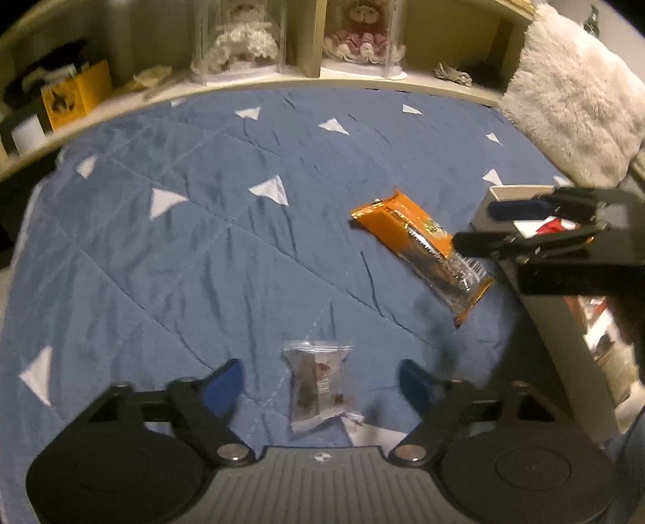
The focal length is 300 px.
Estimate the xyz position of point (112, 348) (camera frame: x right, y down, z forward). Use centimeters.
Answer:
(-14.1, 3.7, 16.6)

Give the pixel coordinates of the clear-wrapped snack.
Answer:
[317,386]

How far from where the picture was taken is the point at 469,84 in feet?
1.768

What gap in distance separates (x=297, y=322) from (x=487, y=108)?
0.627 metres

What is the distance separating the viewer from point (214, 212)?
0.796ft

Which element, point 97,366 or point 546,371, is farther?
point 546,371

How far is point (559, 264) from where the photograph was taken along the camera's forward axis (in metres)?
0.102

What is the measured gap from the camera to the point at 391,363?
203 millimetres

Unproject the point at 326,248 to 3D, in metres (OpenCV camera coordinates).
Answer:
(0.004, -0.037, 0.242)

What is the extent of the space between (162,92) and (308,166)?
0.356 m

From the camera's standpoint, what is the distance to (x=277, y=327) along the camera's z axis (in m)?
0.202

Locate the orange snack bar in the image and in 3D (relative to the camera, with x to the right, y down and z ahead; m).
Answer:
(419,246), at (0.082, -0.039, 0.238)

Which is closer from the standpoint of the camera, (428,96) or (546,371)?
(546,371)

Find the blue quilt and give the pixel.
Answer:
(182, 250)

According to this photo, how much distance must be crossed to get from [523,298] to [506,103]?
50.3cm

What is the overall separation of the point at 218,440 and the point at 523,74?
2.457ft

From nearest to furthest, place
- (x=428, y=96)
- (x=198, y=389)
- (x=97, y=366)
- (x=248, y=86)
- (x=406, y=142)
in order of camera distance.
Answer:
(x=198, y=389)
(x=97, y=366)
(x=406, y=142)
(x=248, y=86)
(x=428, y=96)

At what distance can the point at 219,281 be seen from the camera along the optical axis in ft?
0.692

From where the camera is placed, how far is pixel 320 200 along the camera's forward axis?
26.7 cm

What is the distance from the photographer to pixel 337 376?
0.559 feet
